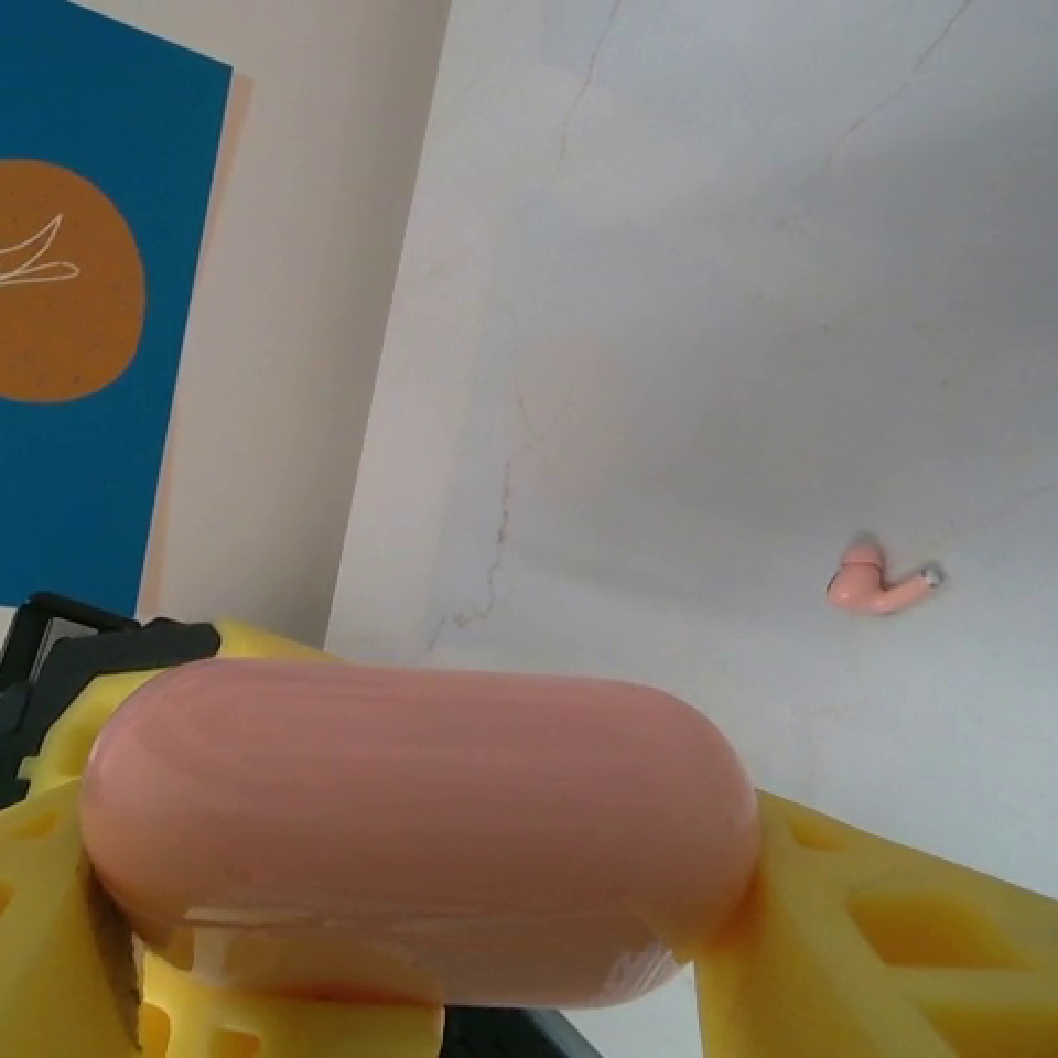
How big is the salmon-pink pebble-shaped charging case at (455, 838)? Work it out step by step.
Physical size ~ 5.6 cm
Edge pixels: (83, 816), (756, 856)
Size in pixels = sqrt((756 - 83)**2 + (856 - 816)**2) = 674 px
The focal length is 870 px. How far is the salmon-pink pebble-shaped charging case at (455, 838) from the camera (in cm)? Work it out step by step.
Distance = focal length * physical size / size in pixels = 870 * 5.6 / 674 = 7.2 cm
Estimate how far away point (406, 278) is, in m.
0.617
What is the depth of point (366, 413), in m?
0.709
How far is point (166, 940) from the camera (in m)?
0.075
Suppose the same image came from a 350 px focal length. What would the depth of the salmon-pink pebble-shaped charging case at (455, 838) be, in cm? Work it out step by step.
Distance = focal length * physical size / size in pixels = 350 * 5.6 / 674 = 2.9 cm
